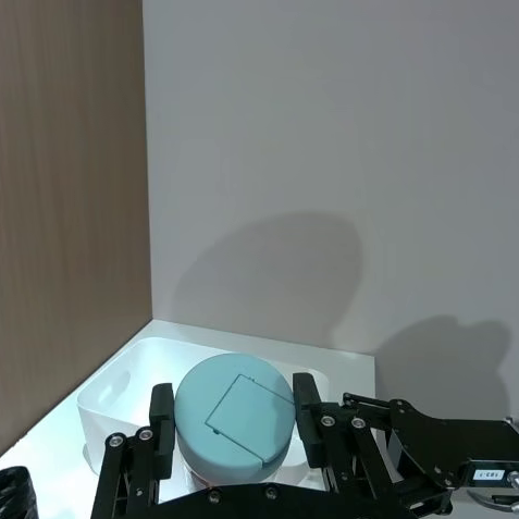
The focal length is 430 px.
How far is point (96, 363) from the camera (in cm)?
80.7
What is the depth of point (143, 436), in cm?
16.3
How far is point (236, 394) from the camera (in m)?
0.18
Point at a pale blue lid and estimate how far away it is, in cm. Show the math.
Position in the image: (234, 402)
Endpoints: (176, 422), (294, 414)
Span in the image = sqrt((294 - 176)^2 + (422 - 414)^2) = 118 px
Actual span: about 4.7 cm
Distance from the camera = focal length * actual span / span in the image = 430 * 4.7 / 118 = 17.1 cm
